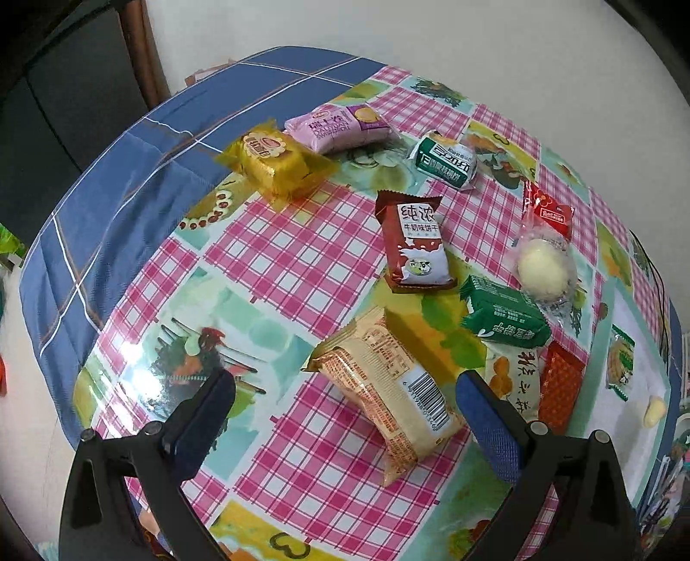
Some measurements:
Q1. Report the depth difference of the spot at 428,145 with respect to the spot at 139,289. In m, please. A rough figure will do.
A1. 0.05 metres

Q2. Report the depth difference of the spot at 480,458 with respect to the spot at 497,404. In m, please. A rough figure will do.
A2. 0.07 metres

Q3. What's the z-distance of the spot at 437,458 from the camera in m? A rough figure will do.
A3. 0.15 metres

